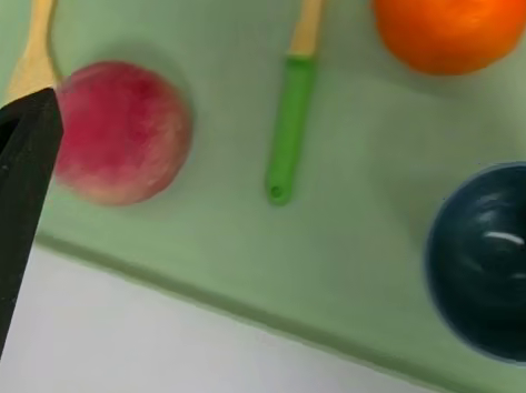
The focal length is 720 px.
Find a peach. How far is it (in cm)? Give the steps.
Pixel: (126, 117)
Edges: (120, 204), (126, 62)
Size in the image = √((126 − 120)² + (204 − 62)²) = 142 px
Actual size ≈ 7.0 cm
Distance = focal length × actual size ÷ size in the image = 720 × 7.0 ÷ 142 = 35.5 cm
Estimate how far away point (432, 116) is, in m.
0.37
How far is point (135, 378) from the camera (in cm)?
39.0
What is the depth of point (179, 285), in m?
0.39
